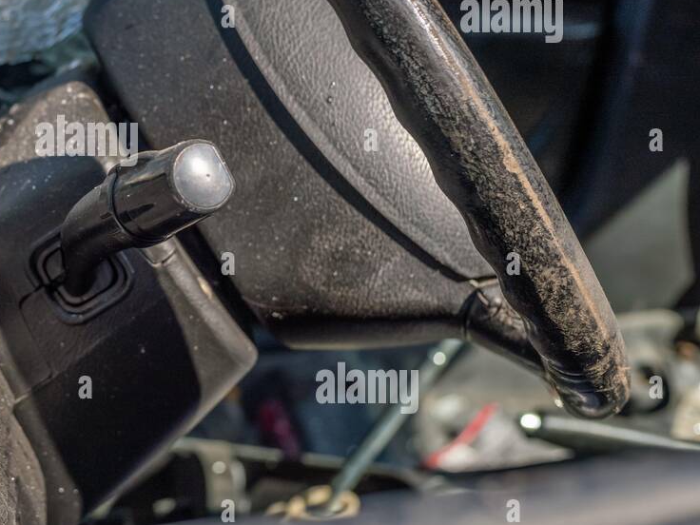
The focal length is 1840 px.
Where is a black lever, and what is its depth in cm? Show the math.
Position in the image: (143, 206)
Edges: (62, 257), (221, 157)
Apparent span = √((221 − 62)² + (257 − 157)²) = 188 px
Real span ≈ 9.5 cm
Depth = focal length × real span / apparent span = 1840 × 9.5 / 188 = 93.0 cm
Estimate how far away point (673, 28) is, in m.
1.247
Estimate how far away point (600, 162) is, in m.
1.295
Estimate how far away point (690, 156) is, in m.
1.303
